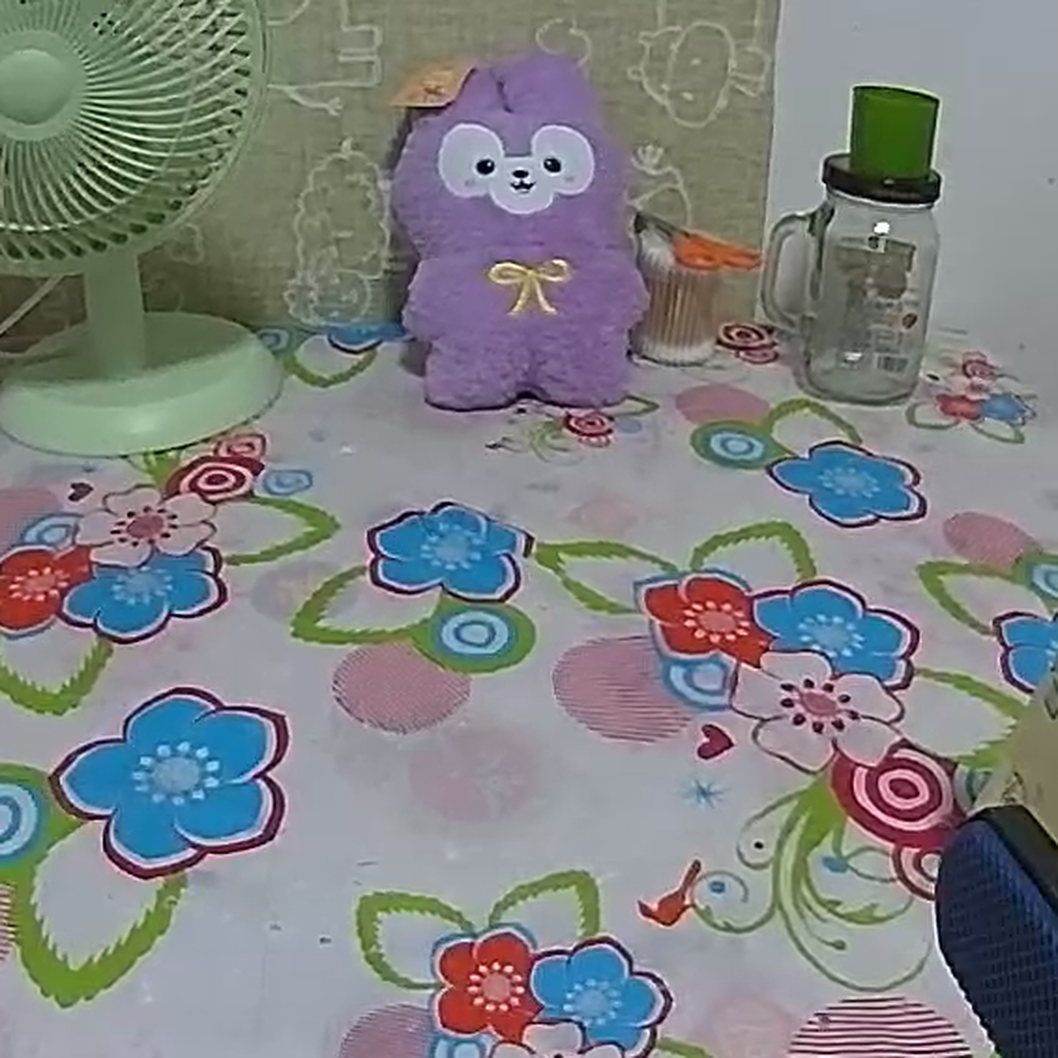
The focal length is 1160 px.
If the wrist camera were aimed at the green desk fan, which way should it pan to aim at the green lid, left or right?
right
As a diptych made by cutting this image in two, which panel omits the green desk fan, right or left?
right
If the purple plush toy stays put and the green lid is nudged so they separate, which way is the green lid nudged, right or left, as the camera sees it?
right
